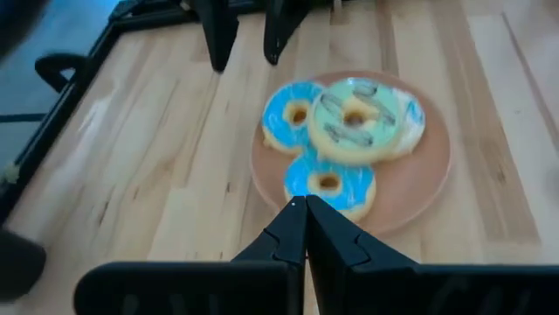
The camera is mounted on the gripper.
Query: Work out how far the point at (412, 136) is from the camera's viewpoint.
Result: approximately 25.5 centimetres
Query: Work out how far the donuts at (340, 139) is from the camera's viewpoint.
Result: approximately 23.4 centimetres
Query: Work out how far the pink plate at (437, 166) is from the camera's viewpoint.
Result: approximately 26.0 centimetres
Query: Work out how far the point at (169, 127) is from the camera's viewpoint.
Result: approximately 37.6 centimetres
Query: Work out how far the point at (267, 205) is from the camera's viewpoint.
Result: approximately 28.7 centimetres
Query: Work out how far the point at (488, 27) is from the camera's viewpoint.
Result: approximately 34.1 centimetres
